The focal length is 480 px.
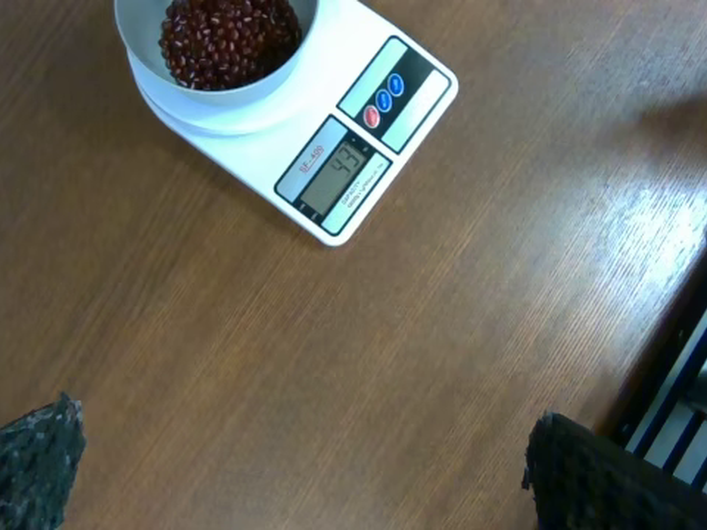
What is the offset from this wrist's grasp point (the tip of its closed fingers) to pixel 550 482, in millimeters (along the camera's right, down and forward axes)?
(47, 8, 1)

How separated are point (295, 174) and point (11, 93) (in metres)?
0.233

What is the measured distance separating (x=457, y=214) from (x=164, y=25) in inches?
9.44

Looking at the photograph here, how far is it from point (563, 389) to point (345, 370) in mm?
153

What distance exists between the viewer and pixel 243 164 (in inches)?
12.76

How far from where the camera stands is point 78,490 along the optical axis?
0.315 m

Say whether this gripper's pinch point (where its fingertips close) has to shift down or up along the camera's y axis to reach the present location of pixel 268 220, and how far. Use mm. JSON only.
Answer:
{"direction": "up", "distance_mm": 66}

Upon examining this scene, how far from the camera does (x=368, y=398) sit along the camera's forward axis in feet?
1.103

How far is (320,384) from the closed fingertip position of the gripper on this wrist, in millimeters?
246

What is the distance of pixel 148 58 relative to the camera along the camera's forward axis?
0.287 metres

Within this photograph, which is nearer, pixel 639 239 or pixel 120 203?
pixel 120 203

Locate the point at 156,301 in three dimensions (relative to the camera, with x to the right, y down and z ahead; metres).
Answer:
(-0.142, 0.026, 0.333)

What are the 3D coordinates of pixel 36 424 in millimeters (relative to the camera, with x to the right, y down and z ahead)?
(-55, 28, 78)

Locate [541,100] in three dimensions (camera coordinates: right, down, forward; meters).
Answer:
(0.139, -0.122, 0.368)

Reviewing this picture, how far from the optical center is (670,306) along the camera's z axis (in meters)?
0.358

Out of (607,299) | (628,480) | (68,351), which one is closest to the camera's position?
(628,480)

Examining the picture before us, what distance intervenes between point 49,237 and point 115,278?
0.060m

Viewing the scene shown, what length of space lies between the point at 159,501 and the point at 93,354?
0.113 metres

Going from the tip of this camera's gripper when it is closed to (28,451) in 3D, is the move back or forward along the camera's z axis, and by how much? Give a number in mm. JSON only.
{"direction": "back", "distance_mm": 20}

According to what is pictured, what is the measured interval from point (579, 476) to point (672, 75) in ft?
1.296

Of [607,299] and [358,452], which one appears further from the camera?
[607,299]

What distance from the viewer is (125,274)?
33.4 cm

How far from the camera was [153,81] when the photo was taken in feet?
0.907

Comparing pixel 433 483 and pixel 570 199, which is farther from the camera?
pixel 570 199

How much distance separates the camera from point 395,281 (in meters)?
0.346

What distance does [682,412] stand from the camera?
0.332 m

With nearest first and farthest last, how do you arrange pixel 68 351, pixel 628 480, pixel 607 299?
1. pixel 628 480
2. pixel 68 351
3. pixel 607 299
